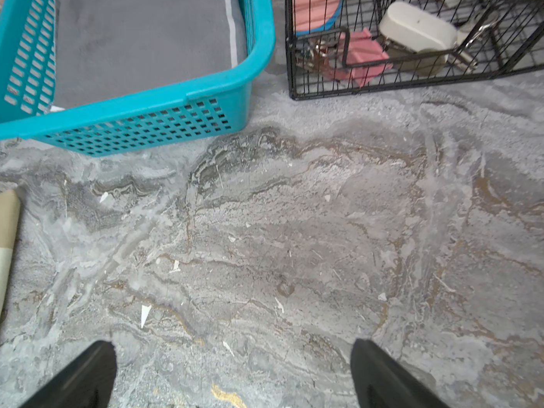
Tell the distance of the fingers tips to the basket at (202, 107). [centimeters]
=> 18.3 centimeters
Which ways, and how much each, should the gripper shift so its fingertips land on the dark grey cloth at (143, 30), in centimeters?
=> left by 10.6 centimeters, then up by 12.1 centimeters, then forward by 26.5 centimeters
